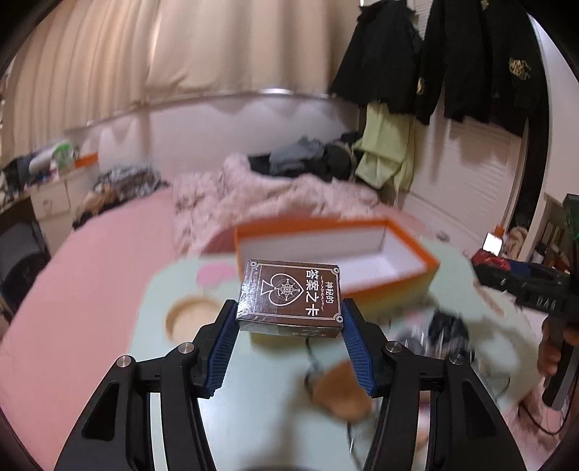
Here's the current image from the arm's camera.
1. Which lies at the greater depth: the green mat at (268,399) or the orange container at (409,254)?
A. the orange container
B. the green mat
A. the orange container
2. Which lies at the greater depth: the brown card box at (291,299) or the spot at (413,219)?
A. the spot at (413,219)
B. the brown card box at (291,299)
A. the spot at (413,219)
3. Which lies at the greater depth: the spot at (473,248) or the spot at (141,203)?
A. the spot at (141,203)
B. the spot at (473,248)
A. the spot at (141,203)
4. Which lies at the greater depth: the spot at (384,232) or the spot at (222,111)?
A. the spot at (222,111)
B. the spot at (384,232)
A. the spot at (222,111)
